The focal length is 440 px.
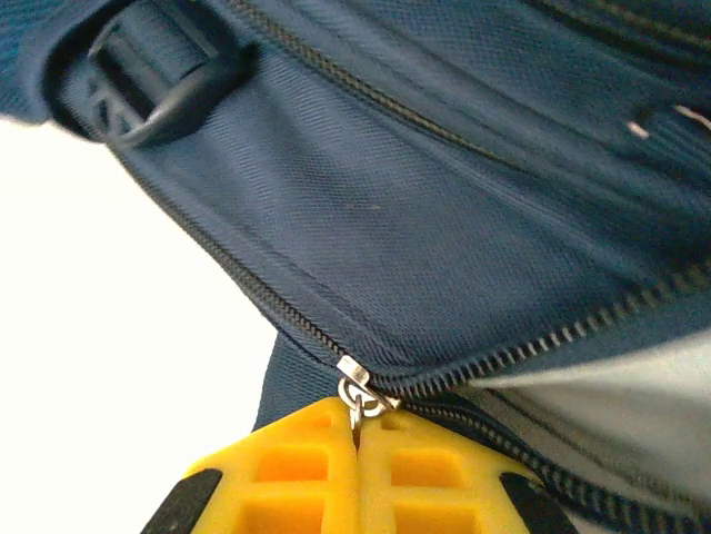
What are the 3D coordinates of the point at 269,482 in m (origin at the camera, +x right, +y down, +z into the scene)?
(-0.012, 0.031, 0.063)

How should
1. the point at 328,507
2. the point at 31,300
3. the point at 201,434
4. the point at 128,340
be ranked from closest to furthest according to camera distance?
the point at 328,507, the point at 201,434, the point at 128,340, the point at 31,300

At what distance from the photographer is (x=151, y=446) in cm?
15.0

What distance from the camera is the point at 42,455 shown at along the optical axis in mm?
176

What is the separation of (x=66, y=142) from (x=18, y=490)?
6.20 inches

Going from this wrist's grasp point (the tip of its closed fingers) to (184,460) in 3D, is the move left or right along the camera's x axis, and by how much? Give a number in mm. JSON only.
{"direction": "left", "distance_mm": 57}

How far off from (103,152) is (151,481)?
142 mm

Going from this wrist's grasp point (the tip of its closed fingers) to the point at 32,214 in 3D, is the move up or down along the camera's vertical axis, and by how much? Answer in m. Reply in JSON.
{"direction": "up", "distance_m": 0.060}

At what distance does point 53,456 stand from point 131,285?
0.076 meters

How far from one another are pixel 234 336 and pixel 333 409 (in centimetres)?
6.9

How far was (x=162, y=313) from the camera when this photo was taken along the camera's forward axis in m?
0.161

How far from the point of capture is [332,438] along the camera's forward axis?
73 millimetres

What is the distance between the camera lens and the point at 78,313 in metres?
0.183

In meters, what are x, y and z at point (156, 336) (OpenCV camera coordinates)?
(-0.073, 0.026, 0.160)

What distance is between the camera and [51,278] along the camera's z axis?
0.197 meters

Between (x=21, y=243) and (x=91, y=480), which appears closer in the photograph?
(x=91, y=480)

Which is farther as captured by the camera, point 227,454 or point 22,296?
point 22,296

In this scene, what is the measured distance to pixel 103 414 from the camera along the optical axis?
165 millimetres

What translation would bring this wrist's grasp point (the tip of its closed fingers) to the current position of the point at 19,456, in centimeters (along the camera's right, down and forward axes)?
(-14.2, 4.6, 8.9)

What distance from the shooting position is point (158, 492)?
14.5cm

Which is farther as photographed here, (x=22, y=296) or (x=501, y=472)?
(x=22, y=296)

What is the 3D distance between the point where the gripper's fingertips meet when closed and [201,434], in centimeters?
7.3

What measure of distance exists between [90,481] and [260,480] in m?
0.137

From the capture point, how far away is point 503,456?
68 mm

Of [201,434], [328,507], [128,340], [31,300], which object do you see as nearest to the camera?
[328,507]

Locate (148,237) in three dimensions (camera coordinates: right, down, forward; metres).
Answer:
(-0.081, -0.012, 0.172)
